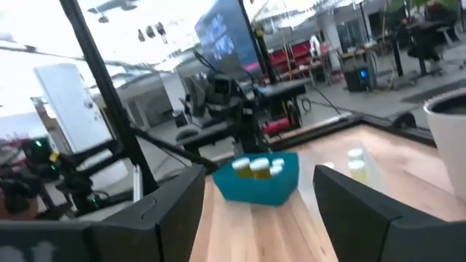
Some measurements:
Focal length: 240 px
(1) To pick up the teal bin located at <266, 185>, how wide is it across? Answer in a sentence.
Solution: Measured across, the teal bin located at <266, 185> comes to 19.6 cm.
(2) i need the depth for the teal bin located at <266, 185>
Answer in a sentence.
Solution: The distance from the camera to the teal bin located at <266, 185> is 46.9 cm.
